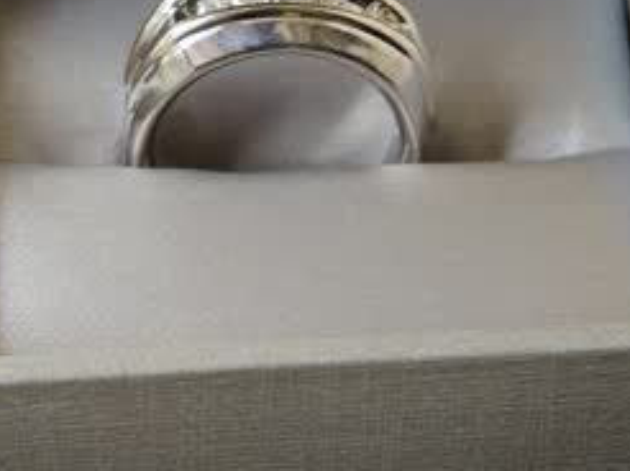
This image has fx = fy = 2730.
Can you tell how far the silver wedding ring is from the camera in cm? Approx. 21.1 cm
